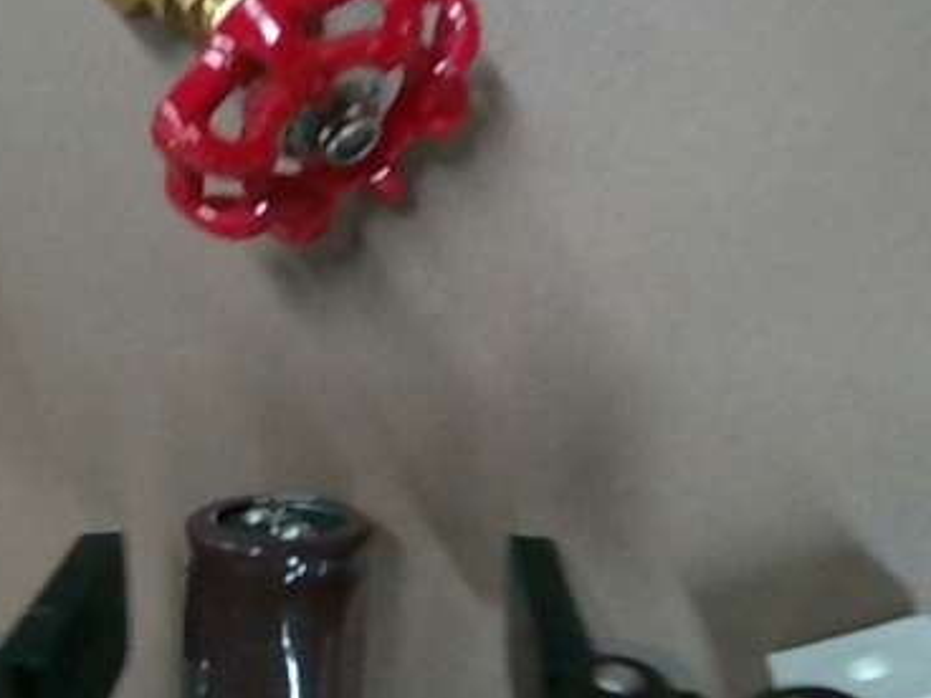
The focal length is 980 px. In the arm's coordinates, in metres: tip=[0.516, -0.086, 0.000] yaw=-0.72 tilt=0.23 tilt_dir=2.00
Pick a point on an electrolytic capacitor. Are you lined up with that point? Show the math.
Electrolytic capacitor: at (277, 663)
Going straight down, the gripper lands at: (313, 613)
Error right in the image ≈ 0.000 m
Error up in the image ≈ 0.000 m
Image right, in the arm's axes = (cos(yaw), sin(yaw)) = (cos(-0.72), sin(-0.72)) = (0.752, -0.659)
Image up, in the arm's axes = (-sin(yaw), cos(yaw)) = (0.659, 0.752)
Move = error right × image right + error up × image up = 0.000 × (0.752, -0.659) + 0.000 × (0.659, 0.752) = (0.000, 0.000) m
Target = tip + move = (0.516, -0.086) + (0.000, 0.000) = (0.516, -0.086) m
Distance to move = √(0.000² + 0.000²) = 0.000 m
Lined up (within 0.02 m)? 0.000 < 0.02, so yes
